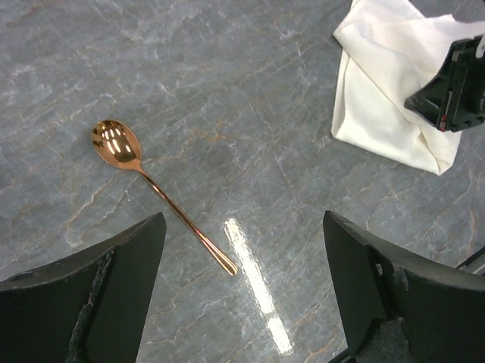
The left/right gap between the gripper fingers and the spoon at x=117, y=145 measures 0.124 metres to the left.
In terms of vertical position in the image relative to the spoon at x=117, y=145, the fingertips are further down.
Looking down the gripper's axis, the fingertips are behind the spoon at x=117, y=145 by 0.130 metres.
